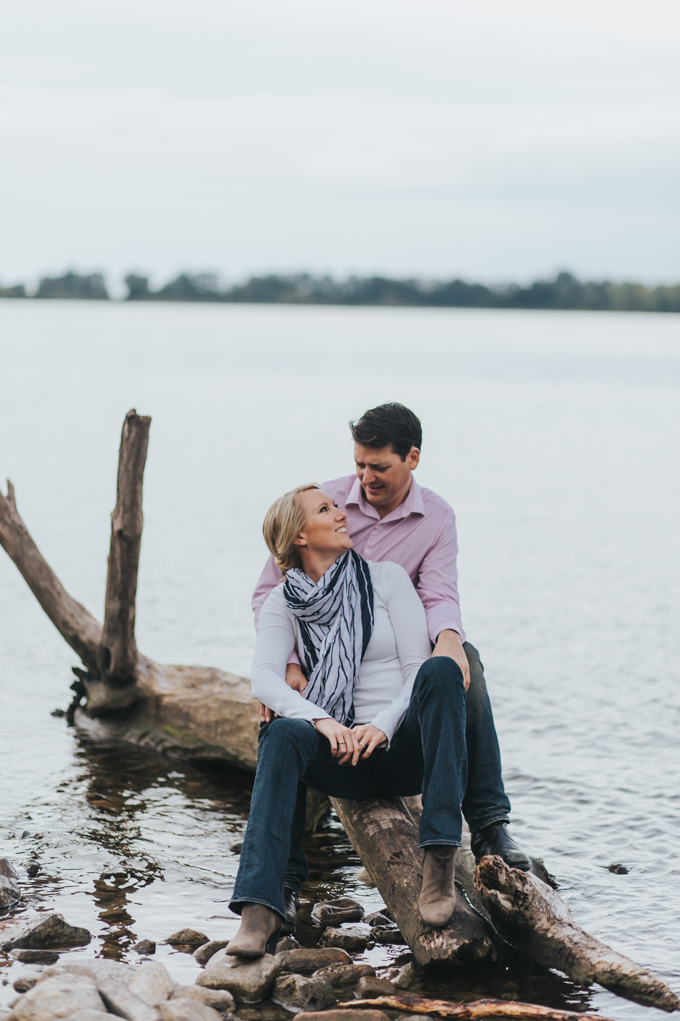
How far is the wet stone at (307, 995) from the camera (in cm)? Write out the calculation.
Endpoints: (272, 998), (335, 998)
Actual size ≈ 23.0 cm
Size in pixels = 335 − 272 = 63 px
Focal length ≈ 1170 px
Depth = focal length × actual size ÷ size in pixels = 1170 × 23.0 ÷ 63 = 427.1 cm
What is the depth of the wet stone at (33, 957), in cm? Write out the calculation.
Endpoints: (8, 955), (59, 957)
Actual size ≈ 19.8 cm
Size in pixels = √((59 − 8)² + (957 − 955)²) = 51 px
Depth = focal length × actual size ÷ size in pixels = 1170 × 19.8 ÷ 51 = 454.2 cm
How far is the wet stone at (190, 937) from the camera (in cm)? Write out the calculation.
Endpoints: (169, 935), (210, 939)
Actual size ≈ 17.0 cm
Size in pixels = √((210 − 169)² + (939 − 935)²) = 41 px
Depth = focal length × actual size ÷ size in pixels = 1170 × 17.0 ÷ 41 = 485.1 cm
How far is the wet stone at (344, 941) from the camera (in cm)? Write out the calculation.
Endpoints: (322, 933), (367, 944)
Actual size ≈ 19.6 cm
Size in pixels = √((367 − 322)² + (944 − 933)²) = 46 px
Depth = focal length × actual size ÷ size in pixels = 1170 × 19.6 ÷ 46 = 498.5 cm
